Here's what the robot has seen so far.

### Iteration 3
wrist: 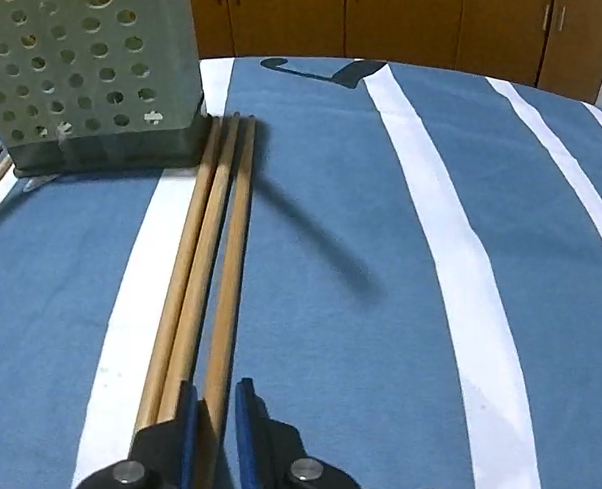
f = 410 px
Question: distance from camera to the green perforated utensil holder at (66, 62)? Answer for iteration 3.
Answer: Approximately 6.4 inches.


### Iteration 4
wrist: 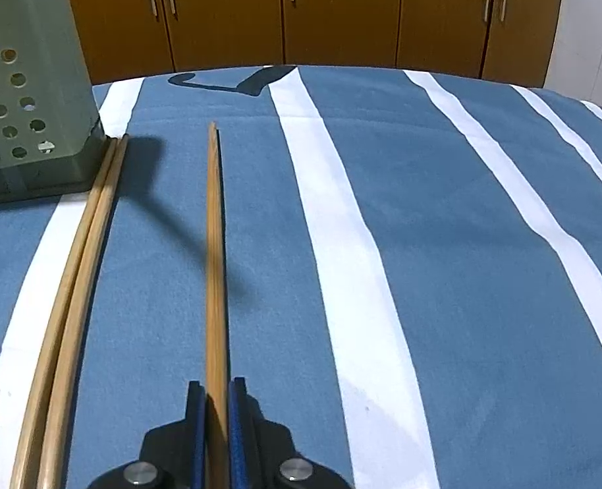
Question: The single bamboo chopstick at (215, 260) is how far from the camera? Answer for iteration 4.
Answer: Its depth is about 6.6 inches.

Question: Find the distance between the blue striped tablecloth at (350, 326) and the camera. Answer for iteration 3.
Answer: The blue striped tablecloth at (350, 326) sits about 5.8 inches away.

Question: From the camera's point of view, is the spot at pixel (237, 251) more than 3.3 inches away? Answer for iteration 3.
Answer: Yep

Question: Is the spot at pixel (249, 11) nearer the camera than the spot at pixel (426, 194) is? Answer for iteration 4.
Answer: Nope

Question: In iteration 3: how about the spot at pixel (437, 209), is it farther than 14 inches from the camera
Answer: Nope

